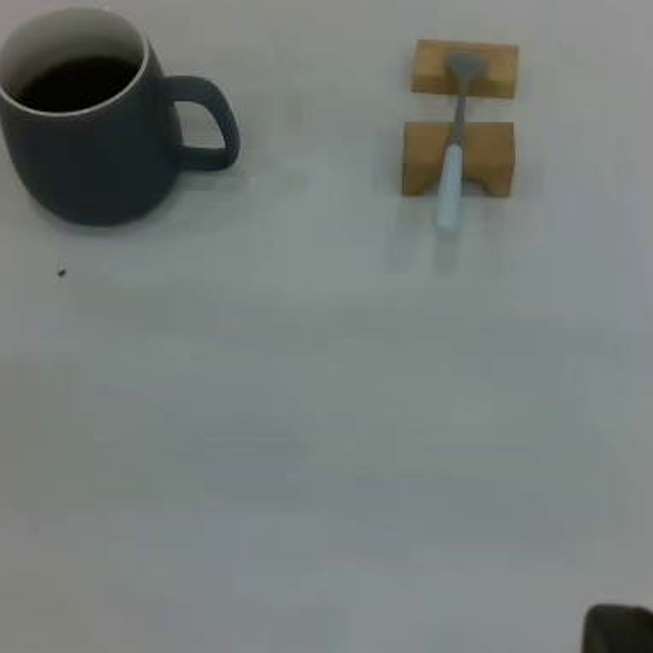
width (the cup)	9.1 centimeters
